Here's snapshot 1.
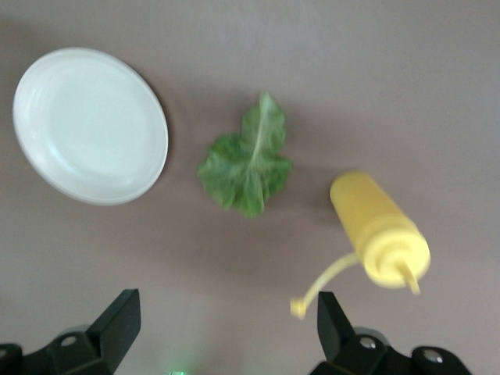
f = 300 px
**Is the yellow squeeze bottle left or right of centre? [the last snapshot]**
right

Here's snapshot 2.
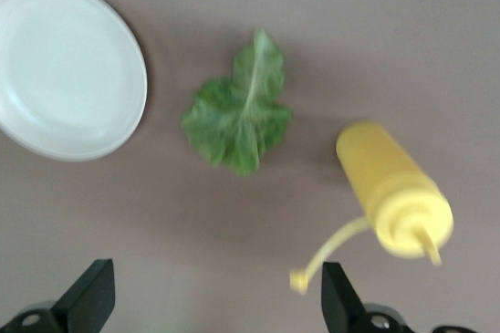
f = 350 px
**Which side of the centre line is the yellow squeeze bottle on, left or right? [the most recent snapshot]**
right

